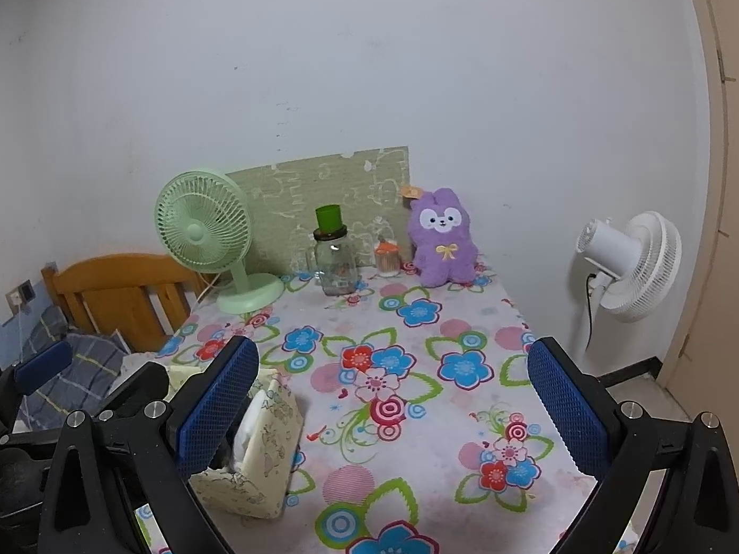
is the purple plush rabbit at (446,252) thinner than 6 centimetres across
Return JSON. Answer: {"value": false}
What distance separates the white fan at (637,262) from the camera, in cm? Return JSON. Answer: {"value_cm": 61.9}
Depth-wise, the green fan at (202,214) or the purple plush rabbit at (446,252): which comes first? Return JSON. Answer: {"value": "green fan"}
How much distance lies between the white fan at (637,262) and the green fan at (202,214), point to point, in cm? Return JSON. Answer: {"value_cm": 94.9}
